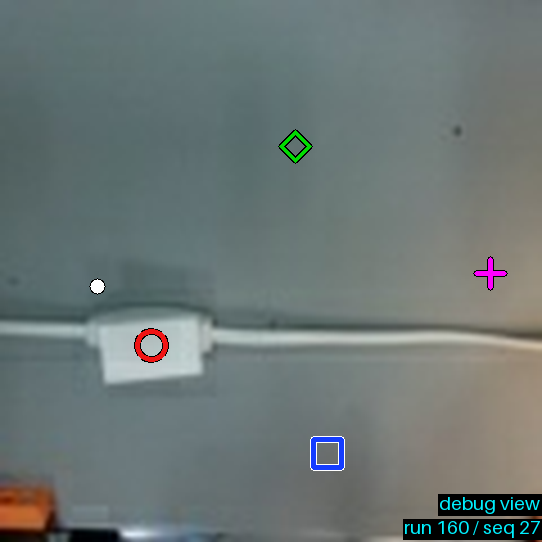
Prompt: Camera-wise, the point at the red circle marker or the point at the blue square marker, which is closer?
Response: point at the red circle marker

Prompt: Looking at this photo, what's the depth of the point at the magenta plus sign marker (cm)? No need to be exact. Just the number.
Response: 32

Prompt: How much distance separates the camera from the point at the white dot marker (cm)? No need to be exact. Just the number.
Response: 32

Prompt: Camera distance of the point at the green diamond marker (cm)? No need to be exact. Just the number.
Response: 30

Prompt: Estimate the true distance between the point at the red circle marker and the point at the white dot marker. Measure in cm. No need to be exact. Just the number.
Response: 4

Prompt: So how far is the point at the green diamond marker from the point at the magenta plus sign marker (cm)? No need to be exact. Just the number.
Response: 11

